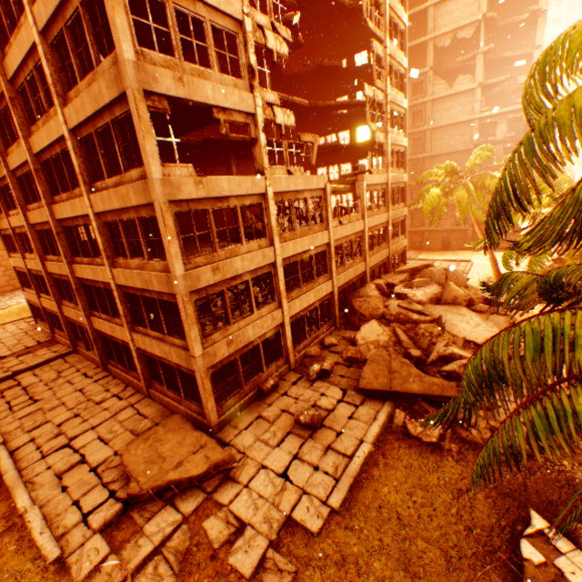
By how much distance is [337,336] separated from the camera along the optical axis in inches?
696

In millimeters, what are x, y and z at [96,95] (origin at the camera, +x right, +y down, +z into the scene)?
(-6046, -6103, 9062)

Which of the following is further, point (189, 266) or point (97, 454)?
point (97, 454)

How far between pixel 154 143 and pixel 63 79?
554 cm

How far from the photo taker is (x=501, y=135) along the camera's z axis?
32469 millimetres

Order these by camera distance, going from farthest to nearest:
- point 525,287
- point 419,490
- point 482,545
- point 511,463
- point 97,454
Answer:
point 97,454, point 511,463, point 419,490, point 482,545, point 525,287

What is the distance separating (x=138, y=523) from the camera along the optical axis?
8539mm

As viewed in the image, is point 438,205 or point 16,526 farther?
point 438,205

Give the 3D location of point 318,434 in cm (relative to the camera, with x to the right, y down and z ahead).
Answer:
(103, 532, 1080)

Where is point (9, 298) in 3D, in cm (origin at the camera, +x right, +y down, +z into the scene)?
(-3485, 96, 3603)

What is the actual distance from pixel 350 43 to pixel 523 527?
111 feet

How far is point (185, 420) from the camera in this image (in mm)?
11625

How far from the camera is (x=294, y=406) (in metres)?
12.2

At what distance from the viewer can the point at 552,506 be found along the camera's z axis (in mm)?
8445

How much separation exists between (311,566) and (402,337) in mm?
10698

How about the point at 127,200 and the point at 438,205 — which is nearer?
the point at 127,200

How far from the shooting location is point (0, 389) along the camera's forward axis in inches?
651

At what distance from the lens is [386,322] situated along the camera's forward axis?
17.2 m

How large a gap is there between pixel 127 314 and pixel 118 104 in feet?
27.2

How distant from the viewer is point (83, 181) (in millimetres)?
11375

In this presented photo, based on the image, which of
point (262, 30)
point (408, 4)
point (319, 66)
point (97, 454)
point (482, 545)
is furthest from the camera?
point (408, 4)

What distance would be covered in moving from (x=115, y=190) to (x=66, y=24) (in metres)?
5.03

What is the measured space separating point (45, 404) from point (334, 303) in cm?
1623
